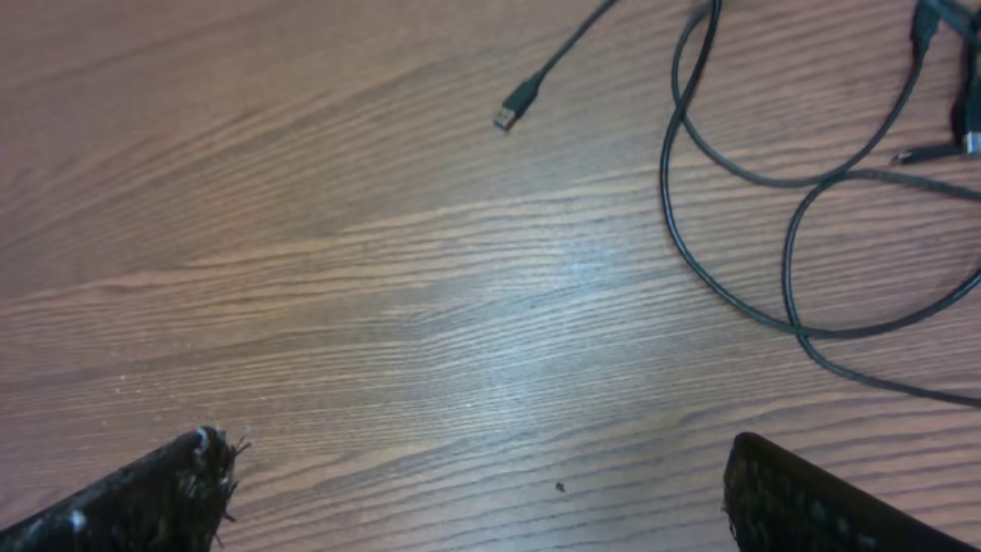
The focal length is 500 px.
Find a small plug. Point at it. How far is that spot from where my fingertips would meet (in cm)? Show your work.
Where the fingertips would meet: at (484, 456), depth: about 9.5 cm
Small plug: at (512, 109), depth: about 36.1 cm
Ahead = object depth - fingertip depth = 36.1 - 9.5 = 26.6 cm
Right of the fingertips: about 2.0 cm
Down from the fingertips: about -15.4 cm
Straight-line distance = sqrt(ahead^2 + right^2 + down^2) = sqrt(26.6^2 + 2.0^2 + (-15.4)^2) = 30.8 cm
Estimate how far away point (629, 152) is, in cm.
34.6
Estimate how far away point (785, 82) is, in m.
0.332
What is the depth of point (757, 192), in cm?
32.5
